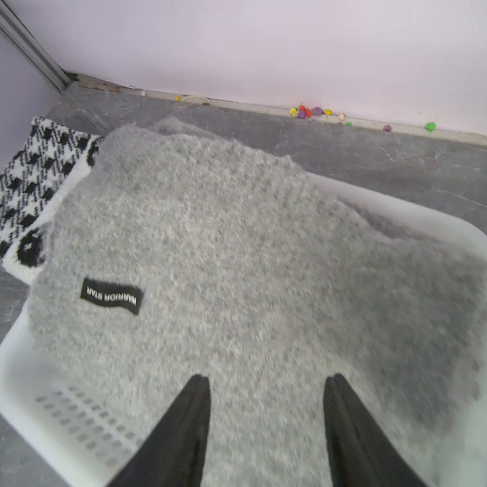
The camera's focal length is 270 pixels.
The grey folded scarf lies ahead of the gripper tips, along the gripper axis, by 11 cm.
The estimated depth of the black label from the camera is 21 cm.
In the left-right direction, the black label is displaced from the claw by 12 cm left.
Measured left/right from the fingertips, the whitish plastic basket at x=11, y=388 sits 20 cm left.
